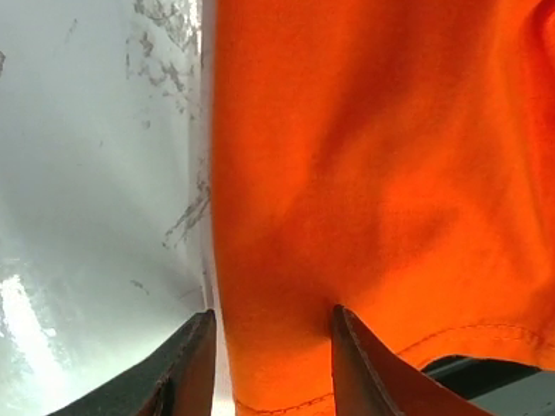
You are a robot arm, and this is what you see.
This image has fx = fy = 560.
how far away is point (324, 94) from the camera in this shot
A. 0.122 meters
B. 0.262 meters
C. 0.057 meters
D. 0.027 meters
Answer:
A
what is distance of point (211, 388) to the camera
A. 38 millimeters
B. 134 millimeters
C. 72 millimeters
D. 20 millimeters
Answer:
B
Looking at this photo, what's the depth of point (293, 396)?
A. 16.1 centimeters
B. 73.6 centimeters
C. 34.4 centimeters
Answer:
A
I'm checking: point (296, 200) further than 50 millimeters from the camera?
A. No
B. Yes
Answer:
B
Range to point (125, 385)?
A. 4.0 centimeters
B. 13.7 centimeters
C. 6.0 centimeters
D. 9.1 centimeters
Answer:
D
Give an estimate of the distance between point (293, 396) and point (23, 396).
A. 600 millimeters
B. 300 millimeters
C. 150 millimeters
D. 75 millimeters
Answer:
D
